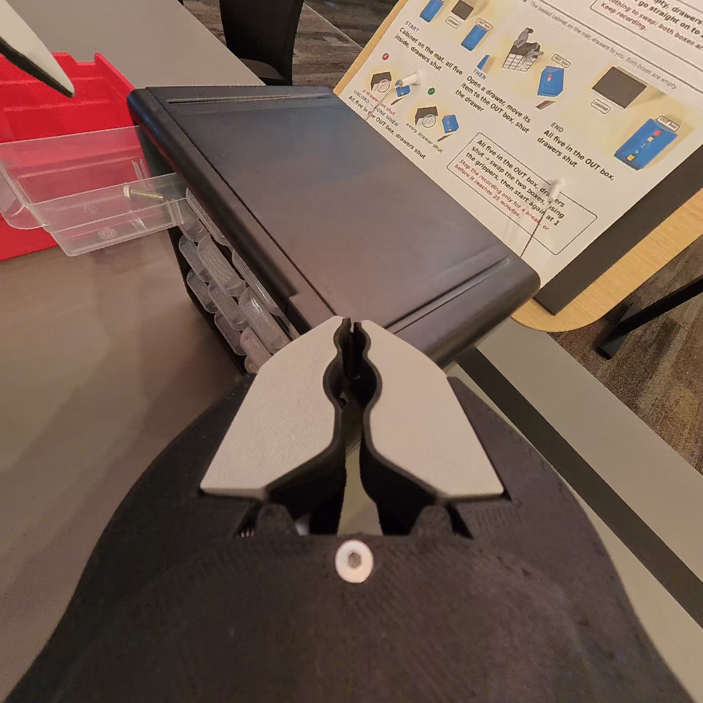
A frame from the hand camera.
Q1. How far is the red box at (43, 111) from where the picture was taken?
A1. 406 mm

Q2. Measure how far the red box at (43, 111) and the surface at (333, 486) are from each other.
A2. 625 mm

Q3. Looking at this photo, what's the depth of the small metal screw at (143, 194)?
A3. 193 mm

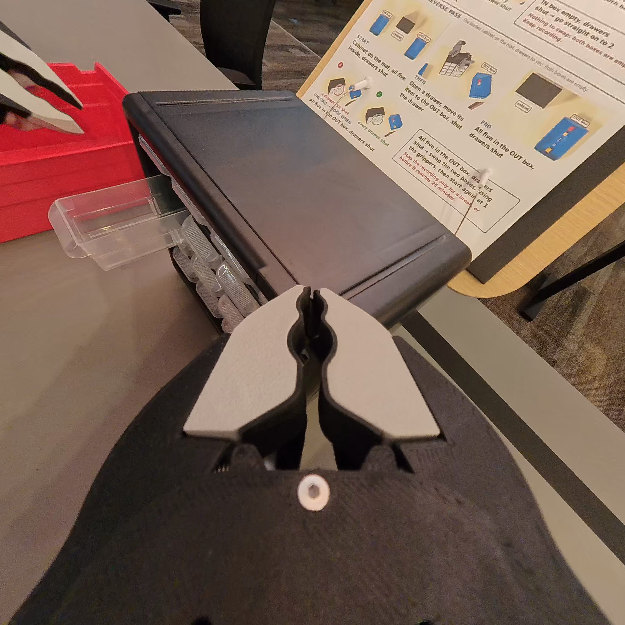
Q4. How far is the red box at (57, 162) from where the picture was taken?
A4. 305 mm

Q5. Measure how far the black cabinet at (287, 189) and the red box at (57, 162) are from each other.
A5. 314 mm

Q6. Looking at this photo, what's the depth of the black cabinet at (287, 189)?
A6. 189 mm

